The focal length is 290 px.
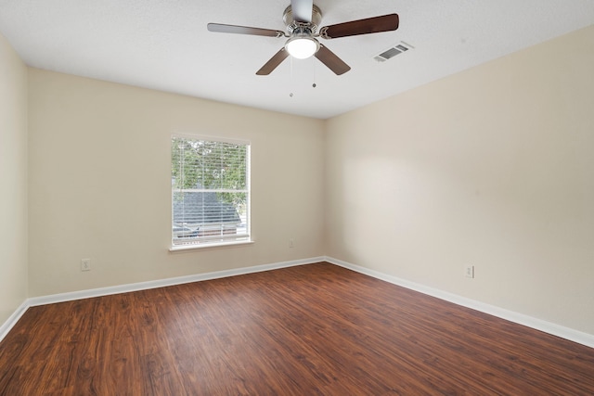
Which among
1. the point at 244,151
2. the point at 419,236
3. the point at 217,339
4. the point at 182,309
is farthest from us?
the point at 244,151

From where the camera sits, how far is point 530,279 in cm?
270

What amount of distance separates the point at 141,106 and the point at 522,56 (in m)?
4.18

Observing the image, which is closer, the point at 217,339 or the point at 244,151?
the point at 217,339

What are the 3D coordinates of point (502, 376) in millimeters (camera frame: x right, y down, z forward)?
(1358, 1183, 1936)

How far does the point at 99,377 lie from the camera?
6.31 ft

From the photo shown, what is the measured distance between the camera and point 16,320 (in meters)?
2.72

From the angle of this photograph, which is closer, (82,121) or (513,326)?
(513,326)

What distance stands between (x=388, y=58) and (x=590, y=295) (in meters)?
2.68

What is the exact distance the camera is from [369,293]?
3574 millimetres

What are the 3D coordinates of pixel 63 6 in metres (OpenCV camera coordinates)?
(-1.70, -1.39, 2.13)

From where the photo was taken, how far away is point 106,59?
9.60 feet

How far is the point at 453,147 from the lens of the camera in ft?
10.8

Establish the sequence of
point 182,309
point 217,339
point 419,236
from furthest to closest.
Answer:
point 419,236 > point 182,309 > point 217,339

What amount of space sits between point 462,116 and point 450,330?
221cm

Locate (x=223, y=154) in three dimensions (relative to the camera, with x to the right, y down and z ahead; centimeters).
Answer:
(-109, -65, 435)

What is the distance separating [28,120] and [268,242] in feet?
10.7

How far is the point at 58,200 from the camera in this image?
3.25m

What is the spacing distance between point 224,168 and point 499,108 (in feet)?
11.3

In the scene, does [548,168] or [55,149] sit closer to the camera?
[548,168]

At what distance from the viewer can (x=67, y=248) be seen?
10.8 feet

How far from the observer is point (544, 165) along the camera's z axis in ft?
8.57

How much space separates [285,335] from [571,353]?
220 cm
